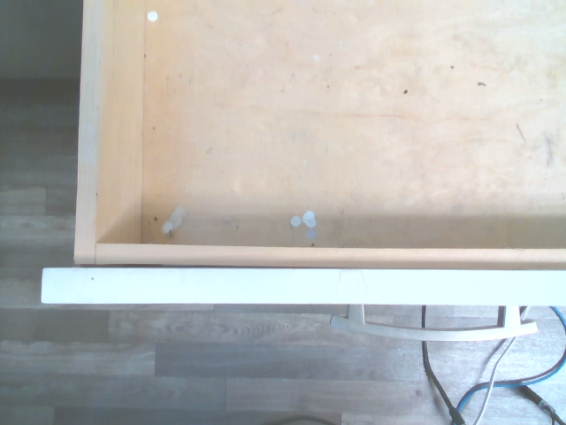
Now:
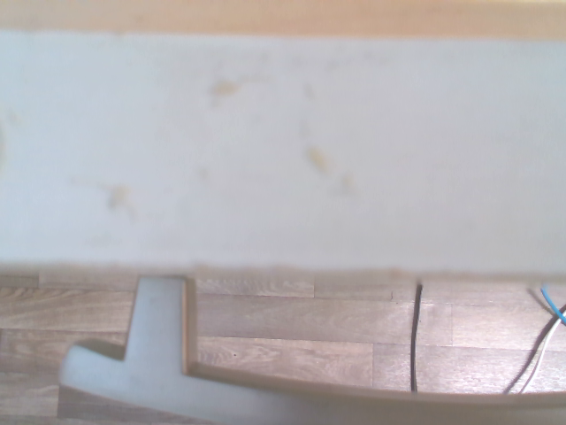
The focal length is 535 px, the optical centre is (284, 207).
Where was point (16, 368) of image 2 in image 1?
[121, 340]
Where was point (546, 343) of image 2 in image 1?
[526, 312]
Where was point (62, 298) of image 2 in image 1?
hidden
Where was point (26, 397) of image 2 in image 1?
[130, 361]
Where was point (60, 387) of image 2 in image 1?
[157, 353]
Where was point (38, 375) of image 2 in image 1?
[139, 344]
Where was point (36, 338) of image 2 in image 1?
[136, 316]
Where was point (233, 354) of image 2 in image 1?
[286, 326]
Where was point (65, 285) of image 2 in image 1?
hidden
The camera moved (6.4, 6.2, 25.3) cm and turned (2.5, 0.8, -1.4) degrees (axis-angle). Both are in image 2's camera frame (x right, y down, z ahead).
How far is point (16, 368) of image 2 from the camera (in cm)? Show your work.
Same point in image 1: (121, 340)
Lens distortion: small
Corrected for the turn = (121, 340) rotated by (-2.5, -0.8, 1.4) degrees = (107, 362)
Parallax in x = 107 - 16 = 91 px
Pixels from centre = 107 - 284 = -177 px
Depth = (focal length × move right - pixels from centre × move ahead) / parallax = (535 × 6.4 - (-177) × 25.3) / 91 = (3424 - (-4478.1)) / 91 = 7902.1 / 91 = 86.8 cm
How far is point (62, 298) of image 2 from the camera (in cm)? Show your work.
Same point in image 1: hidden, so can't triangulate
Depth by eye ≈ 87.1 cm
